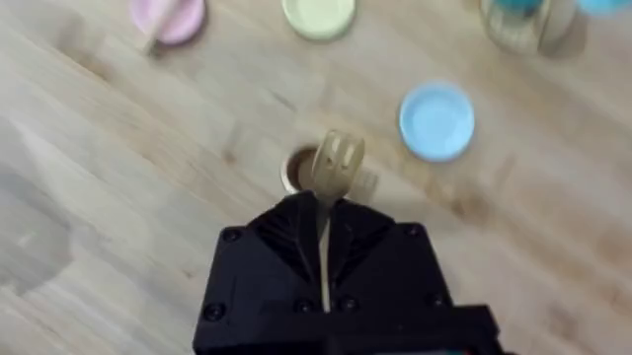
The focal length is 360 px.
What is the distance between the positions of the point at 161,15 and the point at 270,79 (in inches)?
5.49

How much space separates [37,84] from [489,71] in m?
0.503

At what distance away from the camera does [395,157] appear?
1.286ft

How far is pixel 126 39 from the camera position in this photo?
404mm

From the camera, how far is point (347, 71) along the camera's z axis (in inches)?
15.69

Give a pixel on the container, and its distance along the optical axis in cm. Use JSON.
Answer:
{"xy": [295, 170], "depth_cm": 35.0}

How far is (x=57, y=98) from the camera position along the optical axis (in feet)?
1.319

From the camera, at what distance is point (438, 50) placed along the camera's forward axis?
0.398 meters

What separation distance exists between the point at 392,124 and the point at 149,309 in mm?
328

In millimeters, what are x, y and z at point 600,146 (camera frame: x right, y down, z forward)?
(303, -28, 390)

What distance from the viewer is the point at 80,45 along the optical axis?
40.5cm

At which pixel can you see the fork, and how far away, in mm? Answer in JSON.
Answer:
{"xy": [336, 162], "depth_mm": 197}

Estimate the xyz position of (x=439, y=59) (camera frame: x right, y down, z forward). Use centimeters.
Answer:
(13.2, -12.4, 39.8)

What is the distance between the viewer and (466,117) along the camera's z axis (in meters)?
0.386

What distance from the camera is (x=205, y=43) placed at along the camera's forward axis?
403mm

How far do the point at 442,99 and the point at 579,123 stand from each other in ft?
0.497
